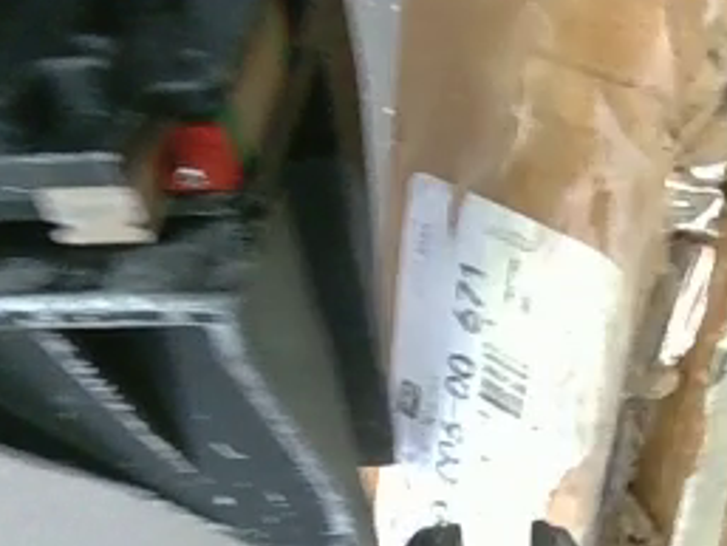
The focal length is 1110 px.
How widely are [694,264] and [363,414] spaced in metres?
0.070

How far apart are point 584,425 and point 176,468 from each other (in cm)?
5.9

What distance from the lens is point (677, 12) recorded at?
137 mm

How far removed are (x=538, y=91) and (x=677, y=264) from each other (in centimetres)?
3.5

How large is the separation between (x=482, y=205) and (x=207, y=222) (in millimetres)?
62

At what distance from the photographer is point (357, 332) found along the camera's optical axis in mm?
181

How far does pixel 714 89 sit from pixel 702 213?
0.61 inches

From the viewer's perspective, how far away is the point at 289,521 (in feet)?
0.549

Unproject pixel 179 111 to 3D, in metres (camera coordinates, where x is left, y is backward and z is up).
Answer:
(0.018, -0.116, 0.016)

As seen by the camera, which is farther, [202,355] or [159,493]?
[159,493]

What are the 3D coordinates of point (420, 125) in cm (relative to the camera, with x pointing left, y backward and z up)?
(-1.0, -18.3, 2.3)

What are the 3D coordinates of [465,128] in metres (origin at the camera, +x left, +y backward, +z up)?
(-0.016, -0.175, 0.022)

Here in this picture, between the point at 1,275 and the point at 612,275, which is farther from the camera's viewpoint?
the point at 612,275

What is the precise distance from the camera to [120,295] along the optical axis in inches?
4.77

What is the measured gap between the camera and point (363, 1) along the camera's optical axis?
30.3 centimetres

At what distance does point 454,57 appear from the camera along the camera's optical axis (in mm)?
175

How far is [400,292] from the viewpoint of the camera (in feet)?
0.636

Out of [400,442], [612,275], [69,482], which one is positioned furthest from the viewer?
[69,482]

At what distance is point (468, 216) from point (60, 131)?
7.9cm

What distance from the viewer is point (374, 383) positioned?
18.8cm

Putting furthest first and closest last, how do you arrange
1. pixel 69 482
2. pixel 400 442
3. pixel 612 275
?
pixel 69 482, pixel 400 442, pixel 612 275

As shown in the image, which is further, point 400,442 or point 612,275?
point 400,442

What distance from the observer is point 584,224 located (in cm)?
15.7
